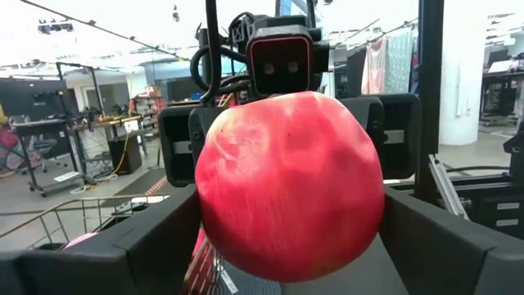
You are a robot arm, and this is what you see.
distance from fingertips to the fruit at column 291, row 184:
2.8 cm
